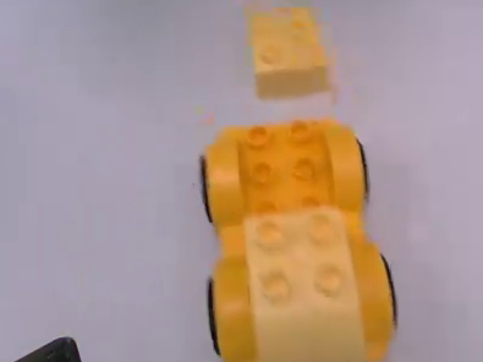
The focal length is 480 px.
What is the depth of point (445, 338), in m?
0.176
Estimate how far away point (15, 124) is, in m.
0.213
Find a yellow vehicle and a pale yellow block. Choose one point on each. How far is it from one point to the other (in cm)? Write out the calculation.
Yellow vehicle: at (302, 300), depth ≈ 14.3 cm
Pale yellow block: at (300, 259), depth ≈ 14.9 cm
Difference in the image plane ≈ 1.1 cm
Depth difference = 14.9 - 14.3 = 0.6 cm
Total distance = √(difference in the image plane² + depth difference²) = √(1.1² + 0.6²) = 1.3 cm
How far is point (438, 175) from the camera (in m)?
0.208
